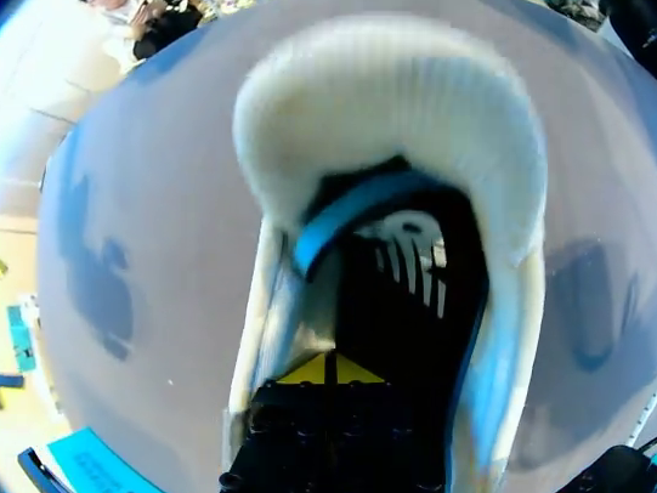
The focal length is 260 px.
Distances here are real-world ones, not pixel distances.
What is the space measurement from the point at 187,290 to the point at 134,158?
168mm

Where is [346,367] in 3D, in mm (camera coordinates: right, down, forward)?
(7, 47, 92)

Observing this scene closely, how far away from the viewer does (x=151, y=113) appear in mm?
207

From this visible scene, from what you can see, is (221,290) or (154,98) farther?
(154,98)

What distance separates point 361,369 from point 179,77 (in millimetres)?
315

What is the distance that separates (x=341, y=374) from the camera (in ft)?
0.287

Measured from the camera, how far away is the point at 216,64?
7.37 inches

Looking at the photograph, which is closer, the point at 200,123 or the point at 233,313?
the point at 233,313

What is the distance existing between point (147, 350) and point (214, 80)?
258 millimetres

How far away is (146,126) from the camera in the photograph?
206mm

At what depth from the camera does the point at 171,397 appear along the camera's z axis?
0.571ft

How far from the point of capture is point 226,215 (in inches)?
6.56

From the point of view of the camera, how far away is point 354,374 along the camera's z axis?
8.7 centimetres

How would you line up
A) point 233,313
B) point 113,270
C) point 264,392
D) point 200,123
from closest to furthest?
point 264,392
point 233,313
point 200,123
point 113,270

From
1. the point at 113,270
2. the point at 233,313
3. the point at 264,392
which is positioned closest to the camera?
the point at 264,392

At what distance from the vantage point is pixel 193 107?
7.37 inches

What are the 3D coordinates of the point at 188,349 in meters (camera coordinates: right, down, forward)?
(-0.111, 0.080, 0.169)

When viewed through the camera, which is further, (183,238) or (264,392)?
(183,238)

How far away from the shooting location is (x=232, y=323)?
0.526 ft

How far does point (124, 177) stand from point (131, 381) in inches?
8.84

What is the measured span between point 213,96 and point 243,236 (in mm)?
136

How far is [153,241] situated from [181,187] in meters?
0.054

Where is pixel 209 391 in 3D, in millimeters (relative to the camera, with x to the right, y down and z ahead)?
(-94, 113, 163)
